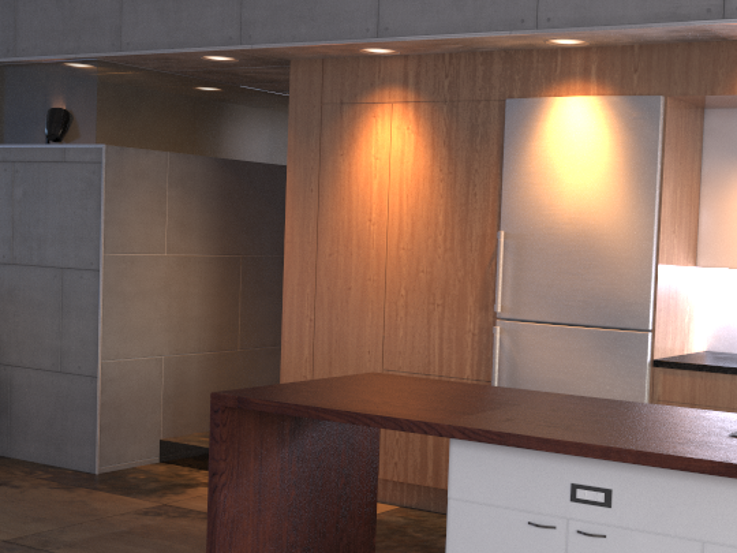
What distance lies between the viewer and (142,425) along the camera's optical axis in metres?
8.44

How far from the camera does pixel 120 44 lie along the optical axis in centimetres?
796

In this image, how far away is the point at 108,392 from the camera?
8.18 metres

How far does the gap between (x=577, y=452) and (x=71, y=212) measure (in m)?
5.01

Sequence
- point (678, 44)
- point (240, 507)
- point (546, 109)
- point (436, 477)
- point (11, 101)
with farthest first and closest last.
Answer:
point (11, 101) > point (436, 477) > point (546, 109) > point (678, 44) > point (240, 507)

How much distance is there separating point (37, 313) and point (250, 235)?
1.64 metres

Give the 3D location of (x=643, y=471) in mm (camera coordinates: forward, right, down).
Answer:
(4107, 953, 678)

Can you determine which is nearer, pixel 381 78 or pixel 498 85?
pixel 498 85

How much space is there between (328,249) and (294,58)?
1.21m

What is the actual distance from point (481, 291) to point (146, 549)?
7.54ft

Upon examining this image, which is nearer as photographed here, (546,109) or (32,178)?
(546,109)

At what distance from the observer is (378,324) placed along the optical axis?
7385mm

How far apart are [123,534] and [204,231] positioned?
2816 millimetres

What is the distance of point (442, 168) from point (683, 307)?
162 centimetres

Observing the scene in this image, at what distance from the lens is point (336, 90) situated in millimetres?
7560

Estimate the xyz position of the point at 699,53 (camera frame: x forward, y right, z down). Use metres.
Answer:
(6.16, 1.71, -1.16)

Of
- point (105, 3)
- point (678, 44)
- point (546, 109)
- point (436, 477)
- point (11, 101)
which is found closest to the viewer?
point (678, 44)

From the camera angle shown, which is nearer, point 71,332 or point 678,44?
point 678,44

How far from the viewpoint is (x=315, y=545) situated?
568 cm

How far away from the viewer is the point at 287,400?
4960mm

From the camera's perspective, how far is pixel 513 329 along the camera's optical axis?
6.76 meters

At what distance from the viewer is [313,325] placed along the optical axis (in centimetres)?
768

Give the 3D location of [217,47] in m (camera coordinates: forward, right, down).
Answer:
(7.47, -0.89, -1.37)
